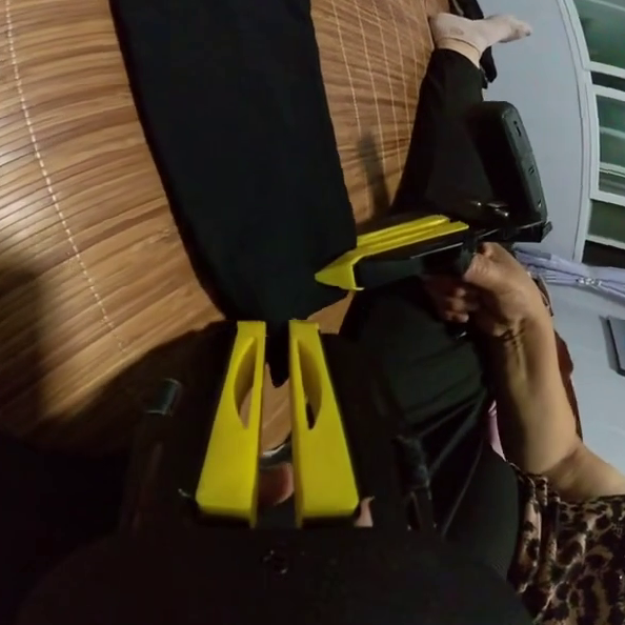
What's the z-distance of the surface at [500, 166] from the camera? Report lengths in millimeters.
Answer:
199
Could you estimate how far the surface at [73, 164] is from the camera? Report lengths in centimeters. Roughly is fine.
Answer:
9
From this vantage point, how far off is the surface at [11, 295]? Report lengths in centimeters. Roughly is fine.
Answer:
8
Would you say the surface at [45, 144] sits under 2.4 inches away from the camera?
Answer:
No.
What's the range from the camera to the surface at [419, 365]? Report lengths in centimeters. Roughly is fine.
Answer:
30
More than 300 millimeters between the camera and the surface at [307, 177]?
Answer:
No.
